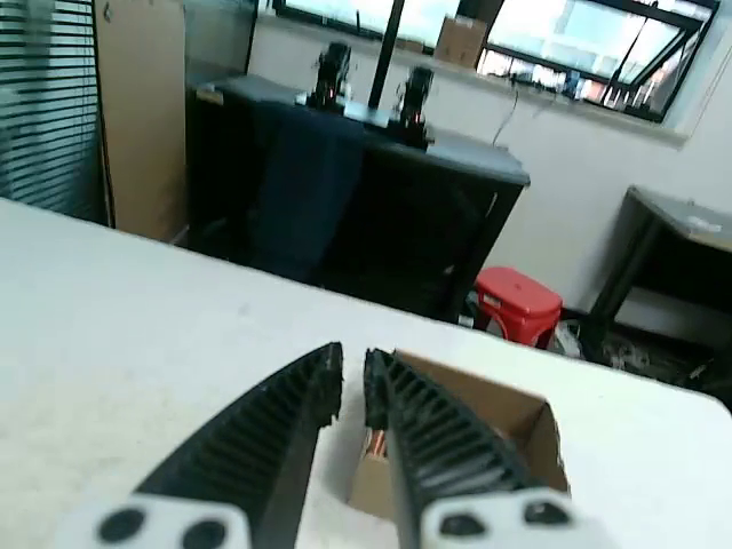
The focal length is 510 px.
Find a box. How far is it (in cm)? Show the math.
Location: (461, 42)
Opposite edges: (440, 34), (483, 47)
Size in pixels = √((483 - 440)² + (47 - 34)²) = 45 px
True size ≈ 16.9 cm
Depth = focal length × true size / size in pixels = 510 × 16.9 / 45 = 191.5 cm
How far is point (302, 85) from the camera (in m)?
2.089
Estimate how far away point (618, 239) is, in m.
2.291
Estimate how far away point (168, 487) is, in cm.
8.3
